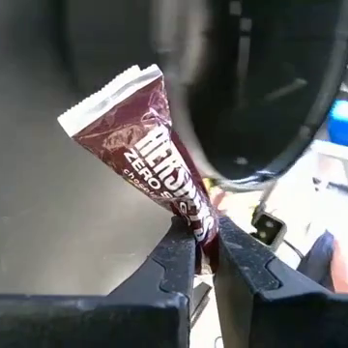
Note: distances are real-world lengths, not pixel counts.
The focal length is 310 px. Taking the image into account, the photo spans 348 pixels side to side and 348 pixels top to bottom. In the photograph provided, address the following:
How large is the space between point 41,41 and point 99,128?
16.4cm

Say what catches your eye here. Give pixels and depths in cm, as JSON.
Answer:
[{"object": "brown foil chocolate wrapper", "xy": [147, 145], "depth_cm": 8.5}, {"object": "black plastic bucket", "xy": [252, 88], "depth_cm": 28.0}]

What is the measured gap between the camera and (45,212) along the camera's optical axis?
0.25 meters

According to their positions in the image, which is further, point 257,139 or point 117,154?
point 257,139

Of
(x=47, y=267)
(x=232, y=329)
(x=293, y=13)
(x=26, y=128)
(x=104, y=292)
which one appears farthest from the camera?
(x=104, y=292)

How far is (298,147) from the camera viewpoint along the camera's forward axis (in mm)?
238

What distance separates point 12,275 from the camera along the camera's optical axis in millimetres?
249

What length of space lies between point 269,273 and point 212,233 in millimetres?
27

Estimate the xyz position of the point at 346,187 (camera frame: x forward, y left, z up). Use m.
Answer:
(2.137, -1.149, -0.088)

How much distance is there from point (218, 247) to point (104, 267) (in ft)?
0.87

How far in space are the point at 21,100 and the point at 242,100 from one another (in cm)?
18.2

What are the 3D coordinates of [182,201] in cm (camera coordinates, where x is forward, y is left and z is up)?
(9.2, -0.2, -0.8)

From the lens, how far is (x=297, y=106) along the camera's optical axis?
25.3cm

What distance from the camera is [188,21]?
28.0cm

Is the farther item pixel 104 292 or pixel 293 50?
pixel 104 292

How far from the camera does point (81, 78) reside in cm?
23.5

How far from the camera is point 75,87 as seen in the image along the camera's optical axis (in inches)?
9.23

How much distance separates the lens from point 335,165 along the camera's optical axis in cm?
210.5
